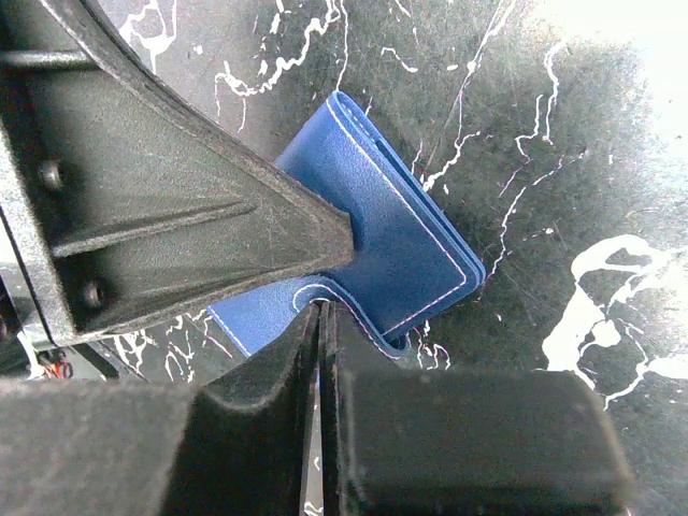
estimated depth of the surface at 645,72 (metres)	0.101
depth at the surface at 618,203 (metres)	0.113
farther item, the surface at 414,120 vs the surface at 23,277	surface at 414,120
nearer the camera, the surface at 224,303 or the surface at 617,142	surface at 617,142
est. distance the surface at 645,72 to the surface at 23,277 (metres)	0.151
the surface at 229,267 camera distance (metres)	0.119
